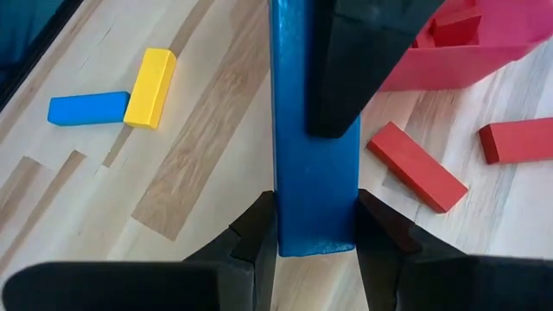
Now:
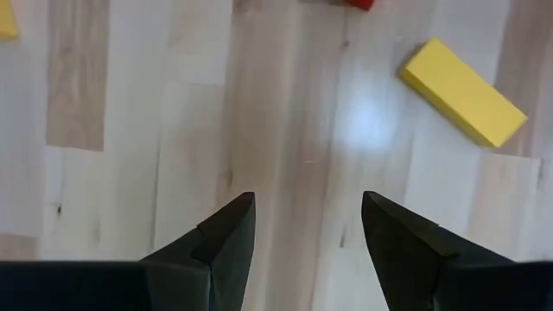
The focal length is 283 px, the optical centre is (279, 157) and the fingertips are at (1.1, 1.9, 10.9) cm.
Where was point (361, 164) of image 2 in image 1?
out of view
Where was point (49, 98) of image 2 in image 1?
[153, 181]
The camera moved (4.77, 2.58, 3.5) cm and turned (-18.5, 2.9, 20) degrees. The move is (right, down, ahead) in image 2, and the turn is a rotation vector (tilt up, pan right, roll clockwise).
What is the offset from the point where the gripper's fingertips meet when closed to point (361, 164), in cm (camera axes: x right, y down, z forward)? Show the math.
In image 1: out of view, so can't triangulate
Estimated depth ≈ 19.1 cm
Right of the camera = (x − centre x) × depth / focal length = (361 − 279) × 19.1 / 283 = 5.5 cm
Down from the camera = (y − centre y) × depth / focal length = (164 − 157) × 19.1 / 283 = 0.5 cm
Offset = (right, down, depth) − fingertips = (5.5, 0.5, 19.1) − (1.1, 1.9, 10.9) = (4.4, -1.4, 8.2) cm
Between the fingers? no
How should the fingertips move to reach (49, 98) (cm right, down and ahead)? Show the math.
In image 1: (153, 181)
Lens distortion: small
Corrected for the turn = (153, 181) rotated by (18.5, -2.9, -20) degrees = (136, 136)
Parallax in x = 136 − 49 = 87 px
Pixels from centre = 136 − 279 = -143 px
Depth = (focal length × move right − pixels from centre × move ahead) / parallax = (283 × 4.77 − (-143) × 3.5) / 87 = (1349.91 − (-500.5)) / 87 = 1850.41 / 87 = 21.3 cm
Right of the camera ≈ -17.6 cm
Down from the camera ≈ -4.5 cm
Offset = (right, down, depth) − fingertips = (-17.6, -4.5, 21.3) − (1.1, 1.9, 10.9) = (-18.7, -6.4, 10.4) cm
Between the fingers? no
